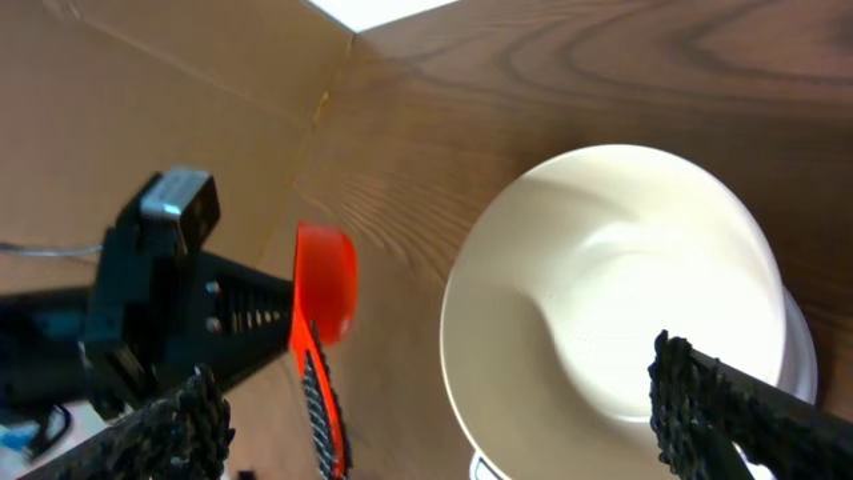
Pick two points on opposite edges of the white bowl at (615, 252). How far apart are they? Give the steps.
Actual size ≈ 16.5 cm
Edges: (443, 311), (784, 311)
Size in the image = 784 − 443 = 341 px
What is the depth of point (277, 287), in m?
0.230
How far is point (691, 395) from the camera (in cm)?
7.7
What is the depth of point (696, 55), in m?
0.301
